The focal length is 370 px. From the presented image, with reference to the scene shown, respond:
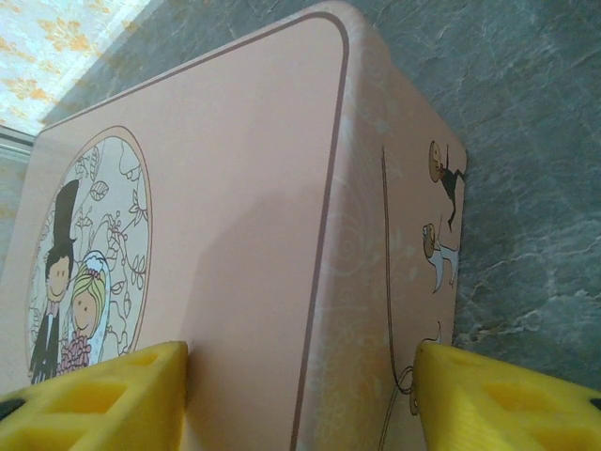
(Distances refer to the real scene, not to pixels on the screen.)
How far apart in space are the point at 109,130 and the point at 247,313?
0.358 feet

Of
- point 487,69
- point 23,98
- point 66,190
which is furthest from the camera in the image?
point 23,98

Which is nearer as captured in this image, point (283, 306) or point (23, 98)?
point (283, 306)

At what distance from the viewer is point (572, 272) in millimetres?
115

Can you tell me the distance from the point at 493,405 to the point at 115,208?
12.6cm

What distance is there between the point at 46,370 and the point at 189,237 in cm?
9.8

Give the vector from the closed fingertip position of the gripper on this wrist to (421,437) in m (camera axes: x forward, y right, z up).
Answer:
(0.008, 0.032, -0.025)

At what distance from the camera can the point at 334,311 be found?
72 mm

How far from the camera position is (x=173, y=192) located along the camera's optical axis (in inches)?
4.32

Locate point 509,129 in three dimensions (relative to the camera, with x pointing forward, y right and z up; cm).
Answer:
(13.4, 7.6, 3.4)

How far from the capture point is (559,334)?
0.114 m

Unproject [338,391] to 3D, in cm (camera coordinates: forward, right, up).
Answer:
(7.2, 0.7, -3.3)

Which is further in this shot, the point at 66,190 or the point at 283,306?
the point at 66,190

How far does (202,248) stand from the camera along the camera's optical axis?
9.6 centimetres

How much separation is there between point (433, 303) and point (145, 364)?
0.082 meters

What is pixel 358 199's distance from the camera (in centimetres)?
7.9

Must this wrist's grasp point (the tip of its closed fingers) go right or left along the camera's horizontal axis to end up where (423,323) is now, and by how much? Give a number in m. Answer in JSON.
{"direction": "right", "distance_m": 0.034}

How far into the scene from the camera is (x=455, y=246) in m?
0.131

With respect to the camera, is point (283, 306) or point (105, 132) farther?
point (105, 132)

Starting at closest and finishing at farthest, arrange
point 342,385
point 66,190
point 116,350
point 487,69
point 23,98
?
point 342,385, point 116,350, point 487,69, point 66,190, point 23,98

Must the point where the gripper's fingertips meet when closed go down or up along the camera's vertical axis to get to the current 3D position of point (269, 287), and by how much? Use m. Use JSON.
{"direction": "up", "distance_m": 0.021}

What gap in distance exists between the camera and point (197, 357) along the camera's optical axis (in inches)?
3.49

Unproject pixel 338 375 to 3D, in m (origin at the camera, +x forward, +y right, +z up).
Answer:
(0.072, 0.007, -0.030)

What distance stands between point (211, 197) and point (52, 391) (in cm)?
5.4

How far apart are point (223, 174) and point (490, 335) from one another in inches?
4.09

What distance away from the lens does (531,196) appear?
0.413 feet

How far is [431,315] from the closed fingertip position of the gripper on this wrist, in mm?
43
